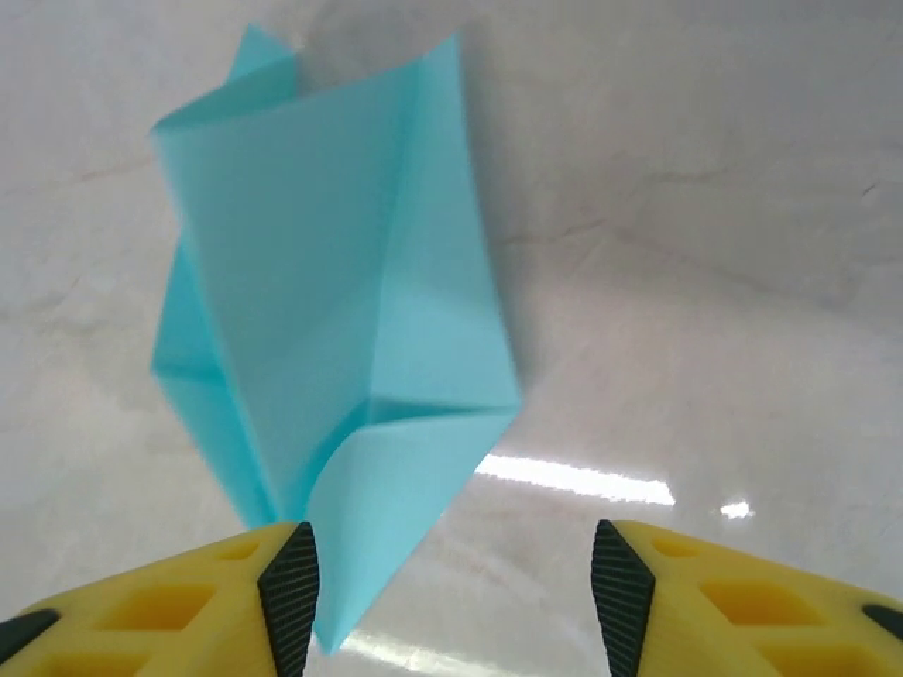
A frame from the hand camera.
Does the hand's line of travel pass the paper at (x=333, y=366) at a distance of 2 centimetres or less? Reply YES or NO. NO
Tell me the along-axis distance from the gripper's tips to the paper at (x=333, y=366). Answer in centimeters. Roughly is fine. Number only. 7
